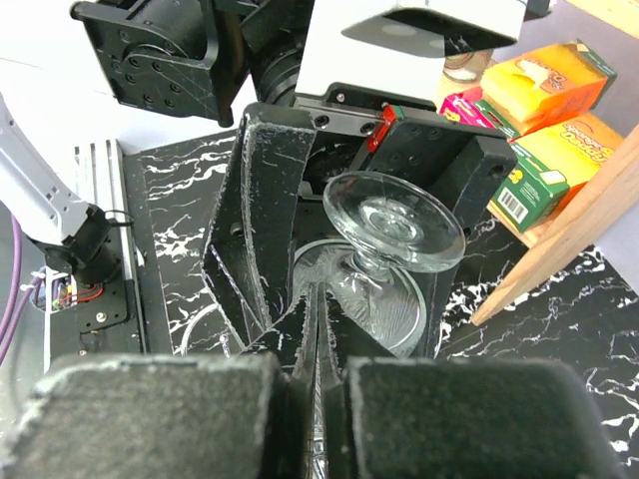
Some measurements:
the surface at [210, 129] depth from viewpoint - 0.81m
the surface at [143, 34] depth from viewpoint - 0.19m
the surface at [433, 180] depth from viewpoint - 0.16m
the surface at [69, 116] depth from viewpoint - 0.72m
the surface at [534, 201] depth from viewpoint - 0.38m
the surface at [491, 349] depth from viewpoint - 0.56m
